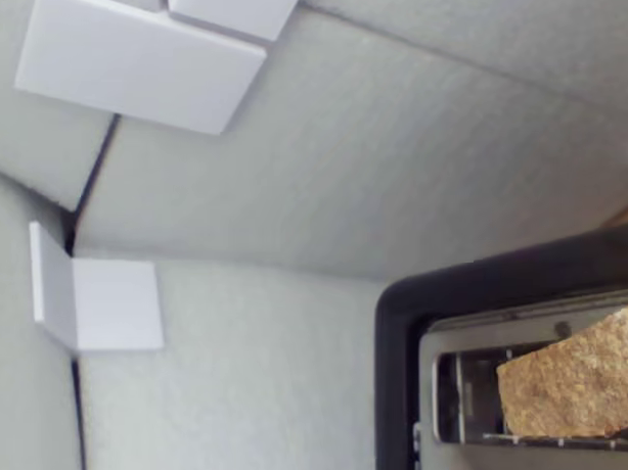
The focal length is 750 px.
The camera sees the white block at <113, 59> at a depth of 40.5 cm.
